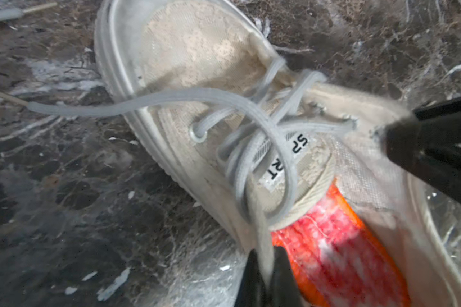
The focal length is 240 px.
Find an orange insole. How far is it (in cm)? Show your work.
Location: (351, 281)
Endpoints: (311, 304), (384, 248)
Size in the image = sqrt((384 - 311)^2 + (304 - 248)^2) = 92 px
Real size: about 5.0 cm
Depth = focal length * real size / size in the image = 240 * 5.0 / 92 = 13.0 cm
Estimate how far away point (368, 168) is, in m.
0.13
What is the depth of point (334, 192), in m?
0.14
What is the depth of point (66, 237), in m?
0.13
